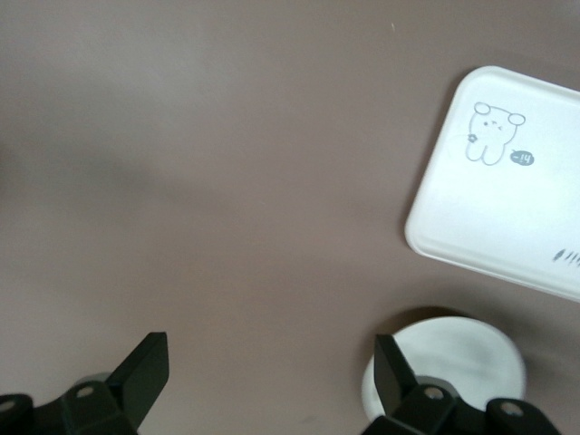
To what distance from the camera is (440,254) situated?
0.43 meters

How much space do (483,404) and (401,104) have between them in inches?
15.96

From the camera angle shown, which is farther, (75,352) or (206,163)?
(75,352)

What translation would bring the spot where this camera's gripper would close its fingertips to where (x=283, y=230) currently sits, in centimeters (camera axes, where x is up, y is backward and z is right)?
(5.1, -27.0, -0.2)

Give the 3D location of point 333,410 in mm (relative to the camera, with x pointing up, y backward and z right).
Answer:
(-267, -491, 58)

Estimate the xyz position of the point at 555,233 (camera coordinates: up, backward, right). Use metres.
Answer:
(-0.014, -0.418, 0.316)

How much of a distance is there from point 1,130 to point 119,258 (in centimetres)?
20.4

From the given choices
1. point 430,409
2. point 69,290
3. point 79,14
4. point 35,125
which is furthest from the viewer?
point 69,290

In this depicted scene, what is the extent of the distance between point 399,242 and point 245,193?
198 mm

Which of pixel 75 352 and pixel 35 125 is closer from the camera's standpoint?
pixel 35 125

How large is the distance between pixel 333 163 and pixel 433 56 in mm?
159

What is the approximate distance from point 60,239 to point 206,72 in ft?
0.93

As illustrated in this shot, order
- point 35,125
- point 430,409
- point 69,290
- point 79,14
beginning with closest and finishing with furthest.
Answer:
1. point 430,409
2. point 79,14
3. point 35,125
4. point 69,290

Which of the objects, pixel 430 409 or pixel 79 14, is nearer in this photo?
pixel 430 409

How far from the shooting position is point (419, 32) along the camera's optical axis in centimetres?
37.8

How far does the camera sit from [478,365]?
0.46 meters

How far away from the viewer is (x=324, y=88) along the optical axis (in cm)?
39.5

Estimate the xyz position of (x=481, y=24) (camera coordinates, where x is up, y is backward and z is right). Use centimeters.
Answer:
(21.2, -37.5, 20.3)

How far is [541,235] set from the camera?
41.9 centimetres

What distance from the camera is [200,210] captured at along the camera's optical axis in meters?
0.43

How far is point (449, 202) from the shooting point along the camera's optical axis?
0.41 metres

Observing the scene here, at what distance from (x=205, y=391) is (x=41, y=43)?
0.48m

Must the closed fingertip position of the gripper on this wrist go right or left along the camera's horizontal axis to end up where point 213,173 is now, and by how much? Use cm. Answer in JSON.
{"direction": "left", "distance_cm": 8.5}

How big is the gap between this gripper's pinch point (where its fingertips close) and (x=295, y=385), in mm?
360

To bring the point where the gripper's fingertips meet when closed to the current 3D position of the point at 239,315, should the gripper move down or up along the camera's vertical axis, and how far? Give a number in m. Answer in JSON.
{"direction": "down", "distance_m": 0.062}

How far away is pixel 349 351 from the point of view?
0.47 m

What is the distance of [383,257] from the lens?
0.44 metres
